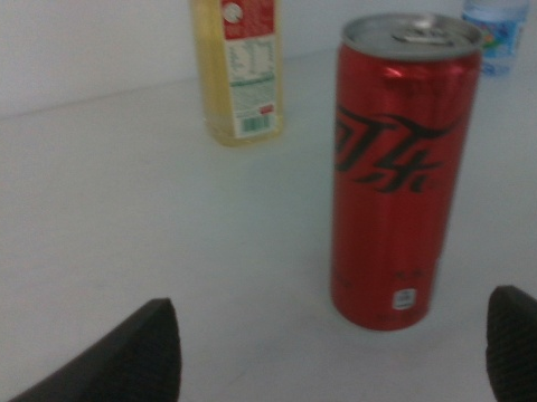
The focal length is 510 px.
> If the gripper moves 4.2cm in the direction it points, is it still short of the red soda can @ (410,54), or not? Return JSON.
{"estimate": true}
> How far should the hand move laterally to line up with the yellow-liquid bottle (centimetres)? Return JSON. Positive means right.
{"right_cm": -6.5}
> Question for the scene: gripper goes 40cm ahead in its facing direction — is the yellow-liquid bottle still beyond it? Return JSON.
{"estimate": false}
> Is the yellow-liquid bottle higher or lower than the gripper's aim point in the wrist camera, and by what distance (centimetres)? Return JSON. Count up as positive.
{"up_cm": 4.8}
